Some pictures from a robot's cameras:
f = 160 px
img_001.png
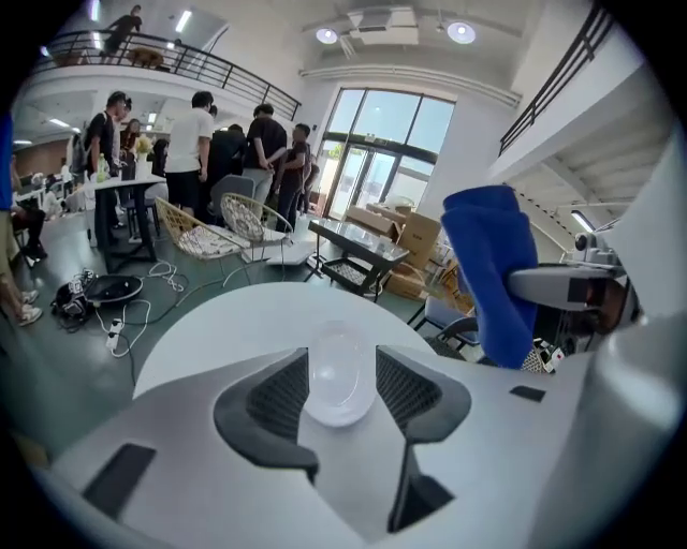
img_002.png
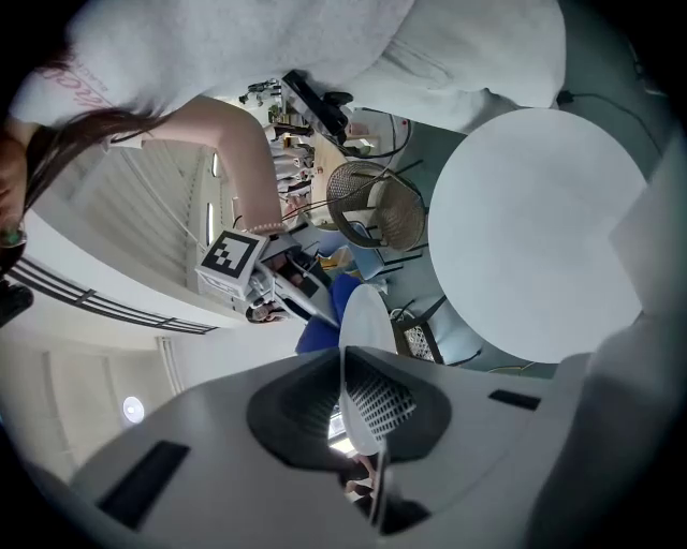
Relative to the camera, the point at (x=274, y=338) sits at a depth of 3.61 metres.
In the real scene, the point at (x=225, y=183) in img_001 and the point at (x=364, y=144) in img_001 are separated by 4.20 metres, point to point.
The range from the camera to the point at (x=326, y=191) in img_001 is 4.74 metres.
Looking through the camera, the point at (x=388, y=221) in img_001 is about 2.41 metres away.
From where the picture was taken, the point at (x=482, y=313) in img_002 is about 0.33 metres away.
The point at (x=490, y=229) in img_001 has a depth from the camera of 0.10 metres.
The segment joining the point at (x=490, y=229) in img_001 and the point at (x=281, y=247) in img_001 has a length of 2.20 metres.
